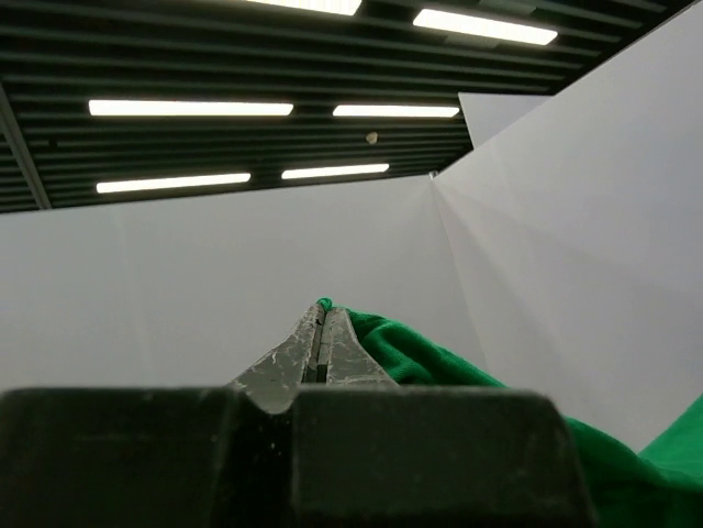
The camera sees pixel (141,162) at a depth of 305.3 cm.
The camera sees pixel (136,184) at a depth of 328.9 cm.
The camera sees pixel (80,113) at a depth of 233.4 cm.
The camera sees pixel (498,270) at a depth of 109.2 cm.
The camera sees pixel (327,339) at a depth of 11.2 cm.
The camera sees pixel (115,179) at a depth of 316.0 cm.
